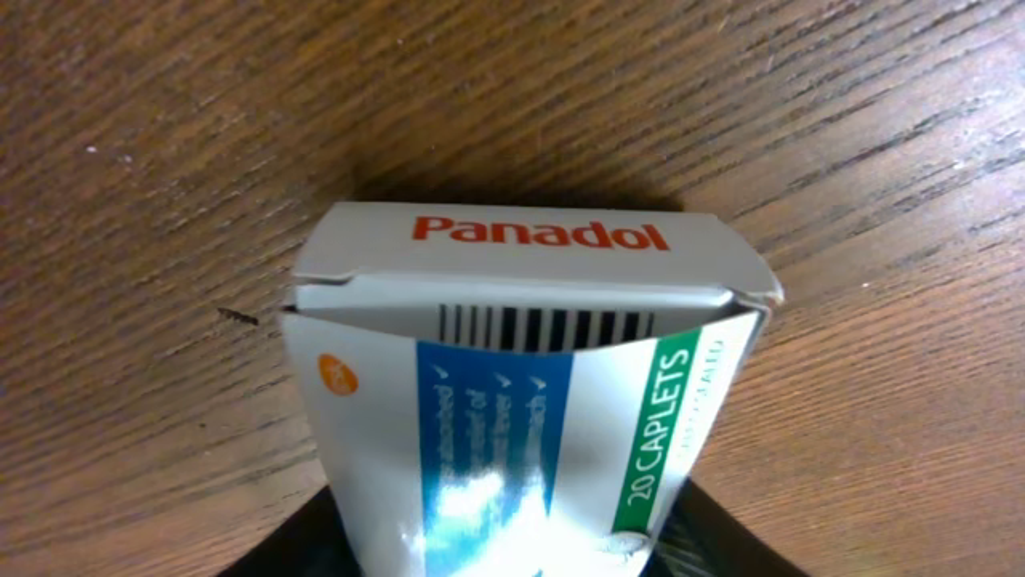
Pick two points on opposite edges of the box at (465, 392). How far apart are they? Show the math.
Real size ≈ 4.7 cm
Edge pixels: (301, 387), (722, 400)
Size in the image = √((722 − 301)² + (400 − 387)²) = 421 px
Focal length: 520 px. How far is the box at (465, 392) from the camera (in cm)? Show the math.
Depth = focal length × real size ÷ size in the image = 520 × 4.7 ÷ 421 = 5.8 cm
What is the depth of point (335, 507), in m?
0.07
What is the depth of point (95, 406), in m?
0.10
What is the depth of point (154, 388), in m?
0.10
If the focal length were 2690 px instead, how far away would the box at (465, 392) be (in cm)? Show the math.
Depth = focal length × real size ÷ size in the image = 2690 × 4.7 ÷ 421 = 30.0 cm
